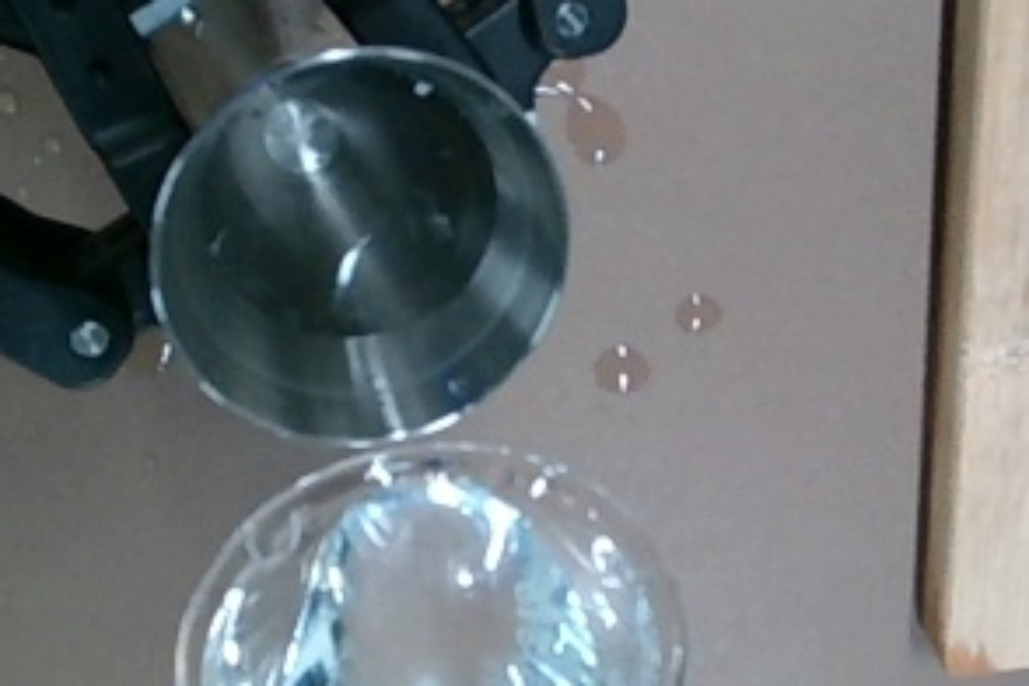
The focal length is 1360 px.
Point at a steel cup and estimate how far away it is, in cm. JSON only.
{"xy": [362, 292], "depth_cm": 15.4}
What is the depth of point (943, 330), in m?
0.32
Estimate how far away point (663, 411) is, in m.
0.32
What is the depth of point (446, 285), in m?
0.15
